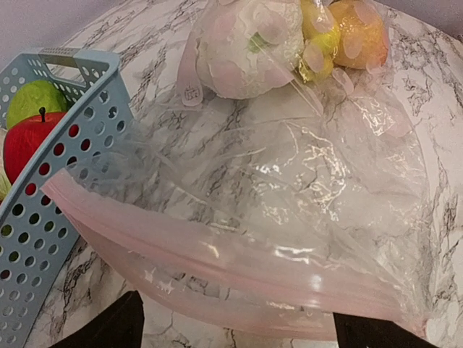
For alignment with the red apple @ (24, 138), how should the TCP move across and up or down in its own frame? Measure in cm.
Go 14.3 cm left and 6.3 cm up.

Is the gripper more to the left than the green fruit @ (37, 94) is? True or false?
False

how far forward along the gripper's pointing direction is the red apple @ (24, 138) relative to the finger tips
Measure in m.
Something like 0.057 m.

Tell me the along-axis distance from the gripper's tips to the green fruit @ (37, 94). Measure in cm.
Roughly 12.2 cm.

